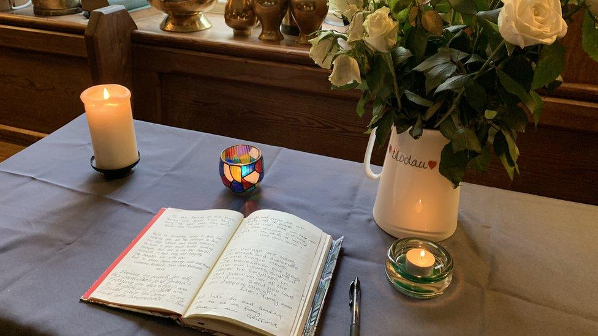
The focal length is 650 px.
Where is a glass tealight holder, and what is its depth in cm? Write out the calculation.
Location: (418, 281)
Endpoints: (386, 256), (450, 281)
Apparent span = √((450 - 386)² + (281 - 256)²) = 69 px
Real span ≈ 8.7 cm
Distance from the camera = focal length · real span / apparent span = 650 · 8.7 / 69 = 82.0 cm
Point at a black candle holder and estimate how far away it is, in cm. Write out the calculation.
Location: (115, 171)
Endpoints: (91, 167), (134, 168)
Apparent span = √((134 - 91)² + (168 - 167)²) = 43 px
Real span ≈ 6.9 cm
Distance from the camera = focal length · real span / apparent span = 650 · 6.9 / 43 = 104.3 cm
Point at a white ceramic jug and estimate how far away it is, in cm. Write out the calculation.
Location: (413, 187)
Endpoints: (393, 127), (428, 238)
Apparent span = √((428 - 393)² + (238 - 127)²) = 116 px
Real span ≈ 16.2 cm
Distance from the camera = focal length · real span / apparent span = 650 · 16.2 / 116 = 90.8 cm
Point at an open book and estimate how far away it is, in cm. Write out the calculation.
Location: (220, 270)
Endpoints: (92, 285), (334, 259)
Apparent span = √((334 - 92)² + (285 - 259)²) = 243 px
Real span ≈ 31.4 cm
Distance from the camera = focal length · real span / apparent span = 650 · 31.4 / 243 = 84.0 cm
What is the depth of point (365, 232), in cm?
94.4
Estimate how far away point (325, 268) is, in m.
0.868
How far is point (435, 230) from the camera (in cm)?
91.7
